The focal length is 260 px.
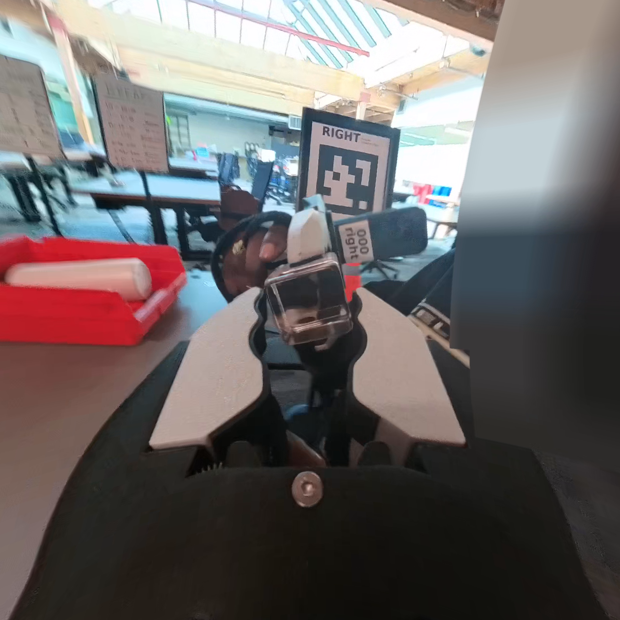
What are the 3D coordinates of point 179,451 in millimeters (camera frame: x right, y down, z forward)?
(-30, 33, 60)

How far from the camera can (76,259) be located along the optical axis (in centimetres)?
52.1

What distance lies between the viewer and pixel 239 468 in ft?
0.177

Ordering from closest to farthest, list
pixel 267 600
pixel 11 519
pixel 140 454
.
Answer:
pixel 267 600
pixel 140 454
pixel 11 519

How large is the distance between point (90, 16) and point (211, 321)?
7404mm

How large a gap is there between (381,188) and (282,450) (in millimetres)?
623

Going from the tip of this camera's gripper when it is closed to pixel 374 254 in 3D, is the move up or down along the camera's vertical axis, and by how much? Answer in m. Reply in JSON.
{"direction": "up", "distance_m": 0.044}

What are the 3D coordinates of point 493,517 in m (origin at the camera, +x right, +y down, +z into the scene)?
(0.034, 0.038, 0.048)

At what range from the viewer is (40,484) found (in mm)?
236

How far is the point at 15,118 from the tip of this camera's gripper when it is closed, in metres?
1.585

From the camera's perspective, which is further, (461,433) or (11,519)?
(11,519)

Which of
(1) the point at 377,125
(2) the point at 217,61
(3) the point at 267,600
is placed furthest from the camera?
(2) the point at 217,61

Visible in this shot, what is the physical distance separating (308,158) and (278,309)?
1.946 ft

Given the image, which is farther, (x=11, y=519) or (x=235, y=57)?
(x=235, y=57)

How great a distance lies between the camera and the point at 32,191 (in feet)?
11.134

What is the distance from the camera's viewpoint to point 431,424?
65mm

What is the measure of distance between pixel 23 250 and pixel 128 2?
683.0cm

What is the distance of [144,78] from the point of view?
4.984 meters

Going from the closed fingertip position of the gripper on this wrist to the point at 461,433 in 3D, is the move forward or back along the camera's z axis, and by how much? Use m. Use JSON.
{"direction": "back", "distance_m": 0.081}

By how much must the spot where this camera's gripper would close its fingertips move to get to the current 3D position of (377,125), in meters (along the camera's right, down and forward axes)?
(0.163, -0.438, 0.488)

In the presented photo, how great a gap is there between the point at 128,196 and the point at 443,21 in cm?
456.8

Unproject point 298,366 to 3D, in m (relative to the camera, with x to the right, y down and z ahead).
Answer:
(-0.021, 0.098, 0.455)

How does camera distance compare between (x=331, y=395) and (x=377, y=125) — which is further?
(x=377, y=125)

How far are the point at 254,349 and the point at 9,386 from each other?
0.433 metres

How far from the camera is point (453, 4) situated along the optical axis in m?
3.311

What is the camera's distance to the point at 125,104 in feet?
3.579

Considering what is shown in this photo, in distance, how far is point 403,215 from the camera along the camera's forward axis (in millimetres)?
228
